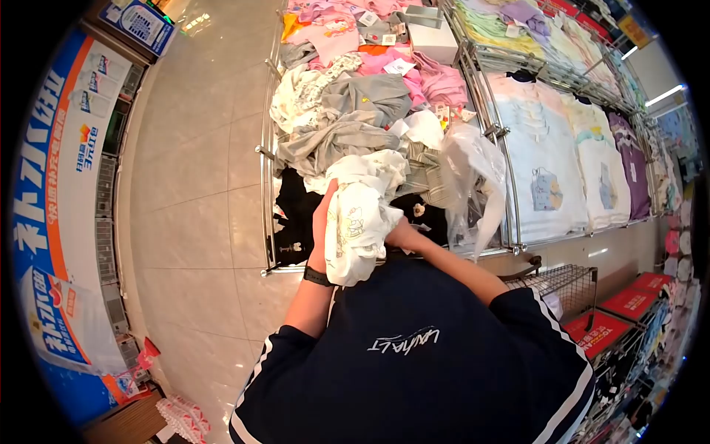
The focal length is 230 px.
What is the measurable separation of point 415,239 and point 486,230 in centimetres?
17.7

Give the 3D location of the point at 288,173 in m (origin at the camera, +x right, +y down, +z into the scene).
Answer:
(-0.253, -0.178, 0.728)

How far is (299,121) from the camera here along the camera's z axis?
645 mm

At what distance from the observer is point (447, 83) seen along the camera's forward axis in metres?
0.636

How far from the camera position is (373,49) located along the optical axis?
67.1 cm

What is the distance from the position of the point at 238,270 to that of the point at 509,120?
185.8 cm

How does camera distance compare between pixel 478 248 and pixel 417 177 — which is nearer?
pixel 478 248

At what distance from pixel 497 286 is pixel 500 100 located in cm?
73.1

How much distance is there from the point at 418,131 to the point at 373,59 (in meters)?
0.289

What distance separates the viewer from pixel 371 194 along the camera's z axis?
317mm

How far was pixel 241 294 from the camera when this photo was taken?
59.06 inches

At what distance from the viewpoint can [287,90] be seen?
2.111ft

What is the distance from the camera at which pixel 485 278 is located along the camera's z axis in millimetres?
399

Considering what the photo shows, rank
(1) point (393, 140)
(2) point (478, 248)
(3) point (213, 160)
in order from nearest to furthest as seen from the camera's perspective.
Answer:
(2) point (478, 248), (1) point (393, 140), (3) point (213, 160)

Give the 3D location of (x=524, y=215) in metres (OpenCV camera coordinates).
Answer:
(0.586, -0.037, 0.672)

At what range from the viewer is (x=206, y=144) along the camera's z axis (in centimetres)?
161.5

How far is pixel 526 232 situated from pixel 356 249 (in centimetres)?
69.4

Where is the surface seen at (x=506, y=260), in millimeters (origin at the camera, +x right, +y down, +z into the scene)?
(1027, 247, 1383)

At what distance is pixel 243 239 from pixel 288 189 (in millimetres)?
1028

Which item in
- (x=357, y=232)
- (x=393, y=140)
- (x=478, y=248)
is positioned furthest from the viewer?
(x=393, y=140)

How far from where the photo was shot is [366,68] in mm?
592

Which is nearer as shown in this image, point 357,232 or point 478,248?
point 357,232
